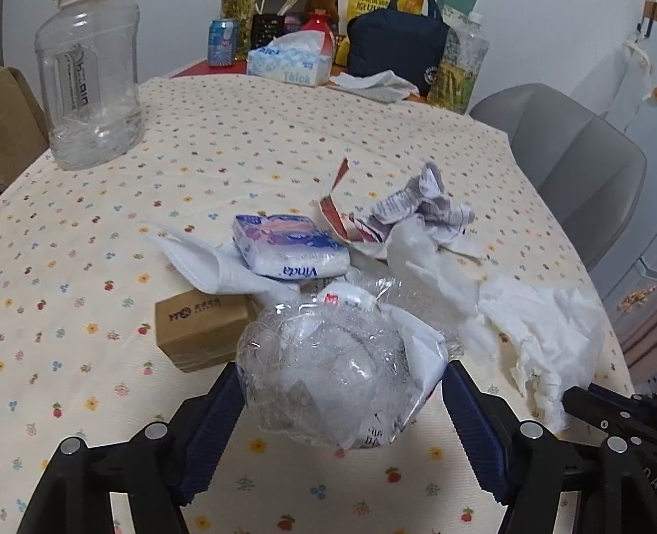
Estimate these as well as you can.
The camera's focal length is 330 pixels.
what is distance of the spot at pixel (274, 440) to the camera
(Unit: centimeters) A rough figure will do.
14 centimeters
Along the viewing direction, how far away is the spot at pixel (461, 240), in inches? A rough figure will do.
10 inches
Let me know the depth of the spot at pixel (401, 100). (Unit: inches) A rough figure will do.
22 inches
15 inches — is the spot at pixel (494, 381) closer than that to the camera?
yes
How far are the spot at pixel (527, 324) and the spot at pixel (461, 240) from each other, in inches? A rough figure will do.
4 inches
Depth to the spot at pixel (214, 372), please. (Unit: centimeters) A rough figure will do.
15 centimeters
